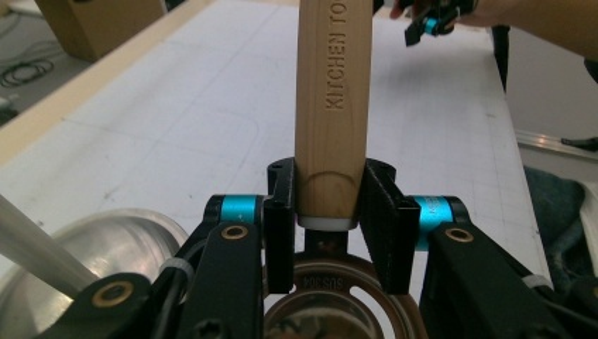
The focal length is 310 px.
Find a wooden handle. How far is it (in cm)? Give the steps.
Location: (334, 20)
Endpoints: (297, 113), (366, 115)
Span in the image = √((366 - 297)² + (115 - 113)²) = 69 px
Physical span ≈ 2.0 cm
Distance = focal length · physical span / span in the image = 310 · 2.0 / 69 = 9.0 cm
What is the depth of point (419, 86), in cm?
40.8
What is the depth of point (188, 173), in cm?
30.2
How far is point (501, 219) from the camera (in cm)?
27.0
